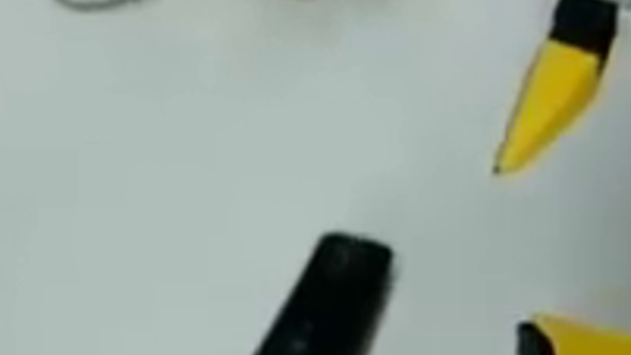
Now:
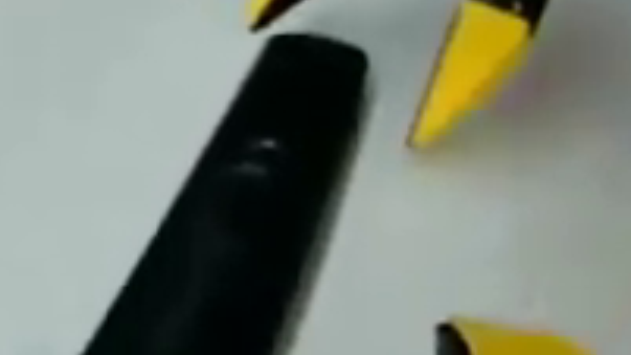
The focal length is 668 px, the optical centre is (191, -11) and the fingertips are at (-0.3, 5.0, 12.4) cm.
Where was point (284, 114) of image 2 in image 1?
[325, 305]
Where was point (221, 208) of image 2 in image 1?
out of view
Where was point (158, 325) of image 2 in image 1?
out of view
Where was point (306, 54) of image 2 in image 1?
[343, 256]
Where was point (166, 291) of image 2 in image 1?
out of view
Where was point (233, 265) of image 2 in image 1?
out of view
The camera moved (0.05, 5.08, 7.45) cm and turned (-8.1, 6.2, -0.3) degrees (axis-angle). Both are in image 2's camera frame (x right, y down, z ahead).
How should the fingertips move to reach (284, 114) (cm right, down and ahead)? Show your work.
Same point in image 1: (325, 305)
Lens distortion: too large to triangulate
Depth by eye ≈ 19.9 cm
Right of the camera = (x − centre x) × depth / focal length = (284 − 191) × 19.9 / 668 = 2.8 cm
Down from the camera = (y − centre y) × depth / focal length = (114 − (-11)) × 19.9 / 668 = 3.7 cm
From the fingertips = (right, down, depth) − fingertips = (2.8, 3.7, 19.9) − (-0.3, 5.0, 12.4) = (3.1, -1.3, 7.5) cm
Between the fingers? no
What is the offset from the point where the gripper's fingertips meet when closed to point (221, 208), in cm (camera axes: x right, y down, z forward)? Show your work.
Same point in image 1: out of view, so can't triangulate
Depth by eye ≈ 16.7 cm
Right of the camera ≈ 0.8 cm
Down from the camera ≈ 5.7 cm
From the fingertips = (right, down, depth) − fingertips = (0.8, 5.7, 16.7) − (-0.3, 5.0, 12.4) = (1.1, 0.7, 4.3) cm
Between the fingers? no
